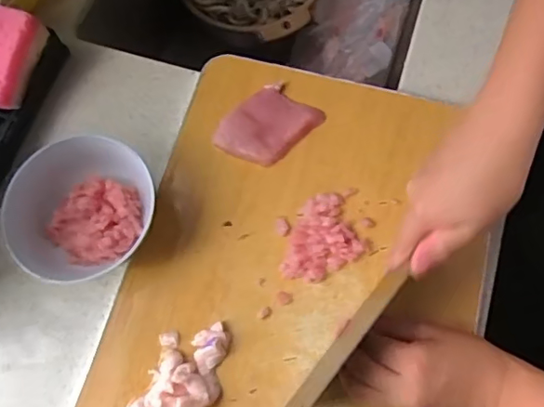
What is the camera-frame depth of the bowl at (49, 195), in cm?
47.1
